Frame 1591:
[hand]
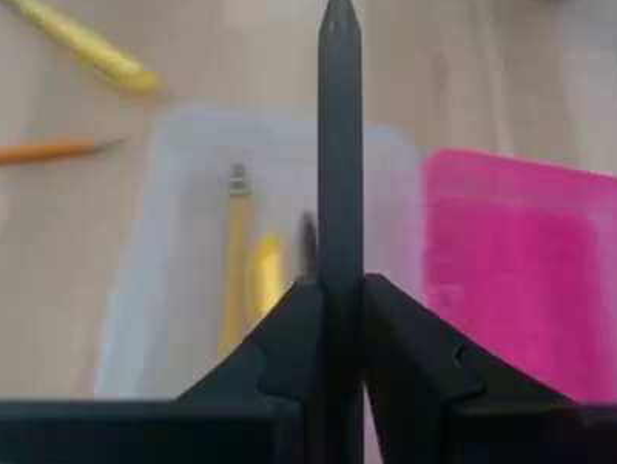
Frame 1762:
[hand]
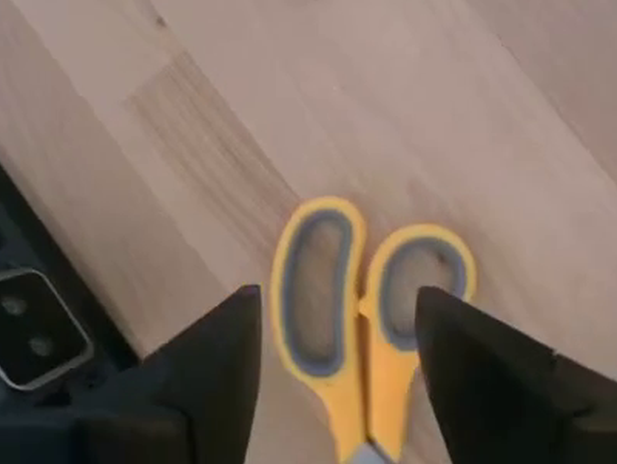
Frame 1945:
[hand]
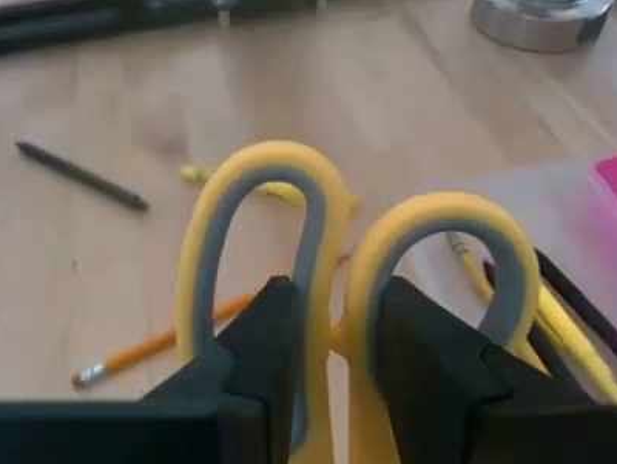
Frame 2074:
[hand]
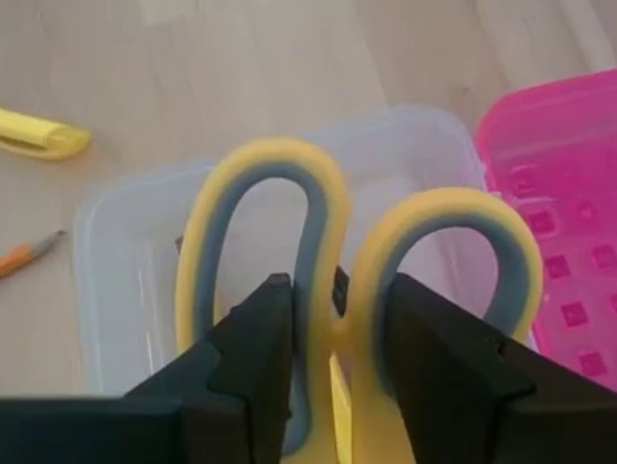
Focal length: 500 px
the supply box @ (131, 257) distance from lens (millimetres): 191
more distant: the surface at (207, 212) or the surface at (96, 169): surface at (96, 169)
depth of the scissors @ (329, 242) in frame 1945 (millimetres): 99
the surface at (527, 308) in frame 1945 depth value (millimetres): 103
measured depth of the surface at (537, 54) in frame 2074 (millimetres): 204
